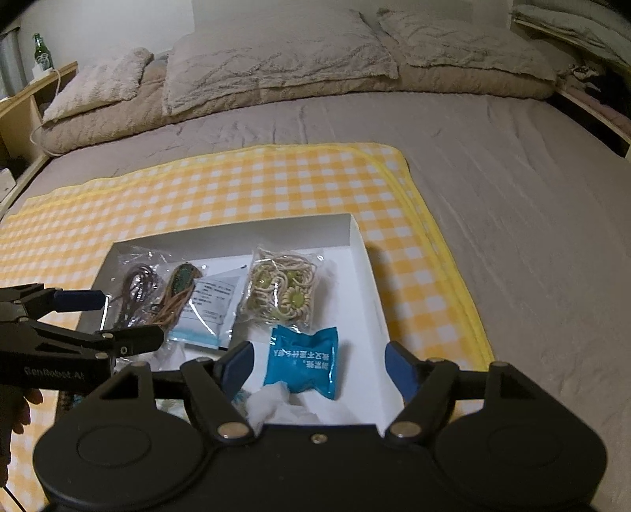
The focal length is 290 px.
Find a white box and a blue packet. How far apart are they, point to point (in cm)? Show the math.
White box: at (347, 297), depth ≈ 30.6 cm
Blue packet: at (303, 361), depth ≈ 23.9 cm
Gap across the image ≈ 6.4 cm
Depth gap = 30.6 - 23.9 = 6.7 cm
Total distance = √(gap across the image² + depth gap²) = √(6.4² + 6.7²) = 9.3 cm
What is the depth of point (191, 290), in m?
0.30
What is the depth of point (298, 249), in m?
0.35
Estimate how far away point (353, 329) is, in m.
0.28
